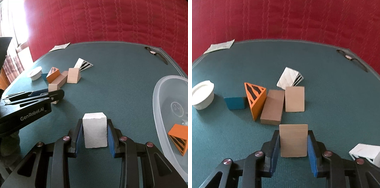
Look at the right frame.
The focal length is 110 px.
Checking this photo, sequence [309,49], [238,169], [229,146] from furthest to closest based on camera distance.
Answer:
[309,49], [229,146], [238,169]

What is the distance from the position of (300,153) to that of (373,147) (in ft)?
0.312

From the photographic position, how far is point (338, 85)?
0.228 metres

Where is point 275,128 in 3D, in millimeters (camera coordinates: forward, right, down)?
(140, -15, 45)

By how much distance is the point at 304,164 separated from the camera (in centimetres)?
10.4

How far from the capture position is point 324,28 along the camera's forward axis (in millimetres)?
467

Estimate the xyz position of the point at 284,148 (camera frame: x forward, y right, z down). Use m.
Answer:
(0.105, -0.003, 0.058)

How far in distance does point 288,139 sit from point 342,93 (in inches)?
6.33

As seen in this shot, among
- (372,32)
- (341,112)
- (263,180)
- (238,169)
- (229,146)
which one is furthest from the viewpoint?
(372,32)

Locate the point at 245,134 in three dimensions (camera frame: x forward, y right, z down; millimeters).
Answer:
(129, -55, 52)

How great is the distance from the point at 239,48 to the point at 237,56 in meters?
0.090

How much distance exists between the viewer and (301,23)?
17.85 inches

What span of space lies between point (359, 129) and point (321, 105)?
0.257ft

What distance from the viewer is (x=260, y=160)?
0.227ft

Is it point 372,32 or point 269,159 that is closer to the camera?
point 269,159

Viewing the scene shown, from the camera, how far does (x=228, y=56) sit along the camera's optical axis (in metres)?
0.321

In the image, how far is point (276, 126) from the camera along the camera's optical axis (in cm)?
14.2

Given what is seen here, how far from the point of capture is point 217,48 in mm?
388

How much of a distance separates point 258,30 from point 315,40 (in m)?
0.295

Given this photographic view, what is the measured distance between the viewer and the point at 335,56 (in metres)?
0.377

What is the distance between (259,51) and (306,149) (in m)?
0.334

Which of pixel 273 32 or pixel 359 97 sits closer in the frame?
pixel 359 97
